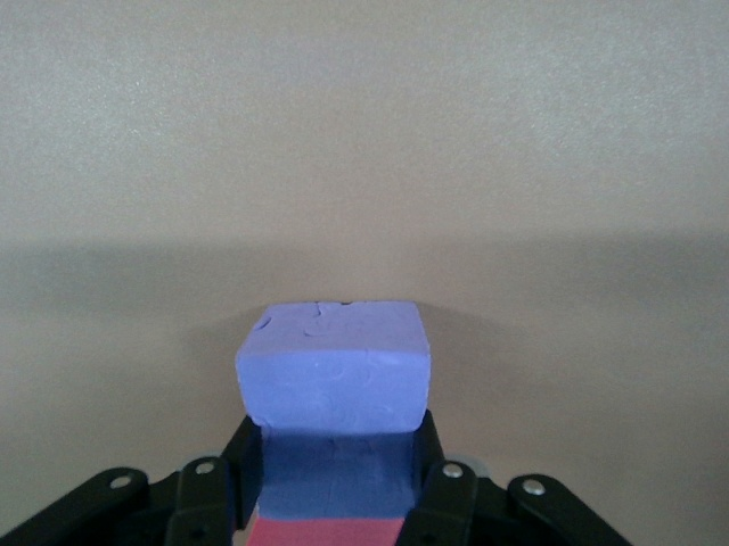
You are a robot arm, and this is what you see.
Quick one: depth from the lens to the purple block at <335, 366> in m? roughly 0.130 m
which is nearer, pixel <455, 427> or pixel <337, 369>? pixel <337, 369>
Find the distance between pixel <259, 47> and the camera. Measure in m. roughly 0.166 m
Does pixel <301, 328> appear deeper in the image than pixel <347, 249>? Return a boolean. false
